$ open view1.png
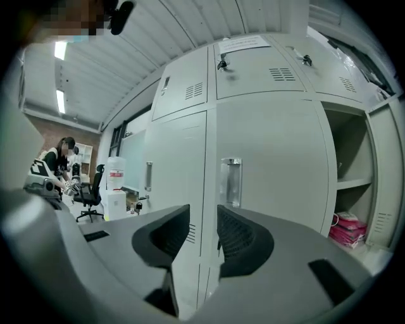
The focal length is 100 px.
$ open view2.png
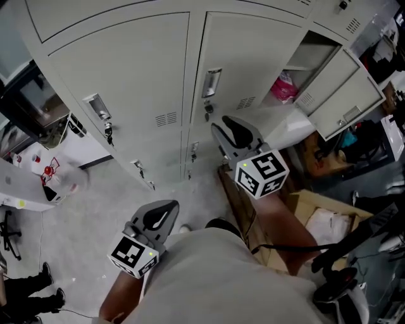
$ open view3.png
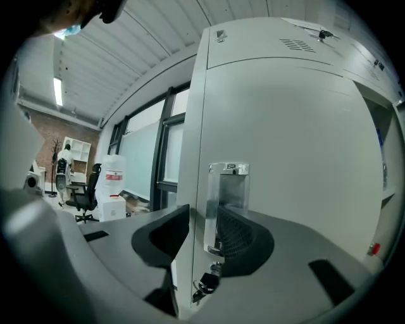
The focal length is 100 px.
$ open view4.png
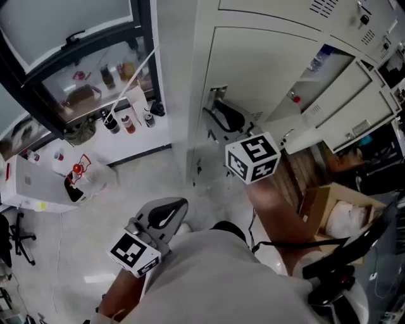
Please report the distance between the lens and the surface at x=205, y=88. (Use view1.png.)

282 mm

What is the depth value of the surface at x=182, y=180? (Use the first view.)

268 mm

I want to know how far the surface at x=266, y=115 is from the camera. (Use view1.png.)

195 mm

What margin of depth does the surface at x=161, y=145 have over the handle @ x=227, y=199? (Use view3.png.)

1206 mm

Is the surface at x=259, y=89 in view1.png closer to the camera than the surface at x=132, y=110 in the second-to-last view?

Yes

